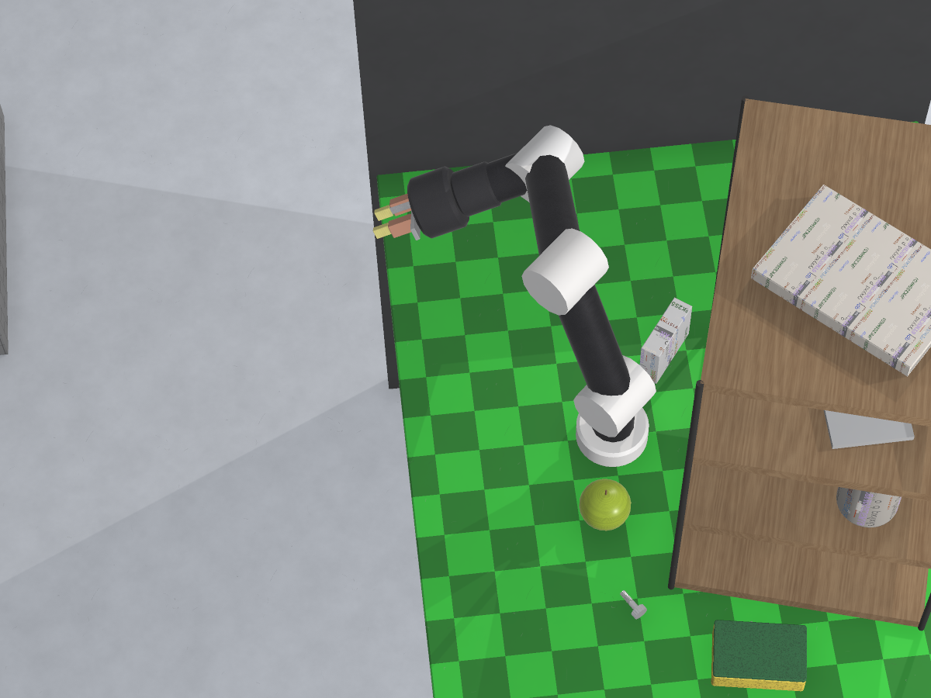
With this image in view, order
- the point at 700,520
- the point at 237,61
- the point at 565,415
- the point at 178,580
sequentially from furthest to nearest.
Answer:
the point at 237,61, the point at 178,580, the point at 565,415, the point at 700,520

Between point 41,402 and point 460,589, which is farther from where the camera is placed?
point 41,402

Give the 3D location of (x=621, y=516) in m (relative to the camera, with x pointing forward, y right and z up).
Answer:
(3.004, 0.195, -0.210)

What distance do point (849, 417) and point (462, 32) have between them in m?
0.742

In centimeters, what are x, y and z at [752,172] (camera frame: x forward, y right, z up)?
(267.6, 32.1, 19.8)

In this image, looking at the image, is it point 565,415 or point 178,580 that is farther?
point 178,580

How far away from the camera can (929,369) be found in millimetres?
2548

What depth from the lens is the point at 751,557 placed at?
3.004 meters

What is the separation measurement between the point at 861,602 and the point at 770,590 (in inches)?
4.44

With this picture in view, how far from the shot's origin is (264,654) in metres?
3.628

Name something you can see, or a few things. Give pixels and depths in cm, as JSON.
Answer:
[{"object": "book", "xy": [855, 278], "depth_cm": 258.3}, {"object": "box", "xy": [666, 339], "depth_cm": 309.6}]

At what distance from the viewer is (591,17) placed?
10.042 feet

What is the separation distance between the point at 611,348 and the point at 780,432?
11.93 inches

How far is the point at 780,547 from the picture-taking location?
9.875 ft

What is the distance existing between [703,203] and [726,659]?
0.688 meters

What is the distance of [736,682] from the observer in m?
2.921

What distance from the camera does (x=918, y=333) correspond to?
254.8 centimetres

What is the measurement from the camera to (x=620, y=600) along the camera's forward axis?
9.825 ft
